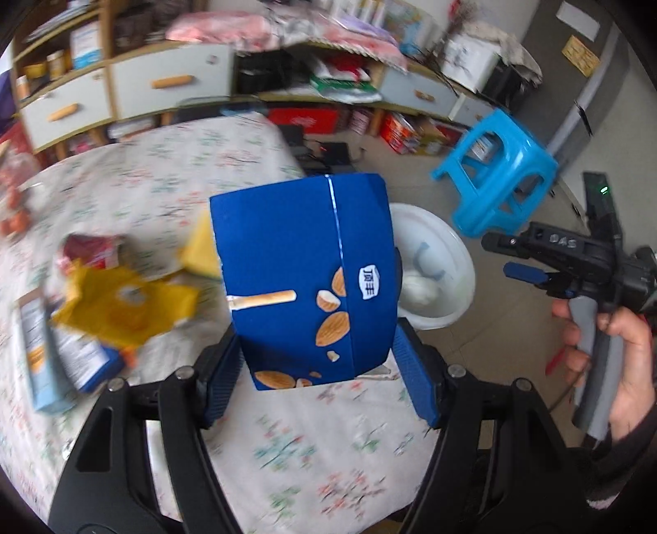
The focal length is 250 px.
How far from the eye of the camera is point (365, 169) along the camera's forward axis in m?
0.911

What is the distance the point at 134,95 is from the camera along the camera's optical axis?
1.549ft

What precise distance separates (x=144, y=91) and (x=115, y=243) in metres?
0.652

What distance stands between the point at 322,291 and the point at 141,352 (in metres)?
0.159

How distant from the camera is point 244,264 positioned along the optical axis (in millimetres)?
90

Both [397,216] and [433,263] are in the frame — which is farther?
[433,263]

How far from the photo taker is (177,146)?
0.309 meters

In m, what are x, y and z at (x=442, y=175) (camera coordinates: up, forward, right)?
(0.369, 0.988, 0.552)

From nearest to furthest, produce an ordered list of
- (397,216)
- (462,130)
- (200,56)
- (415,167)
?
1. (397,216)
2. (200,56)
3. (415,167)
4. (462,130)

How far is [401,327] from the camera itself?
0.334 ft

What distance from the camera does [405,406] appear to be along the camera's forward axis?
19.3cm

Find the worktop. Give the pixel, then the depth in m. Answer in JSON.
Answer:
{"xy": [288, 444], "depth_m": 0.160}

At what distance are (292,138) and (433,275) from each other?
580mm

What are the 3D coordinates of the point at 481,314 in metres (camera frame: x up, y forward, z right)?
(-0.181, 0.676, 0.520)

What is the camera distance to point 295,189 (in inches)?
3.48

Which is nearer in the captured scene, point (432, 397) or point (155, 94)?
point (432, 397)

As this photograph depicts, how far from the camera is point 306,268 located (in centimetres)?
9.4

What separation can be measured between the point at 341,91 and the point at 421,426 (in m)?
0.926
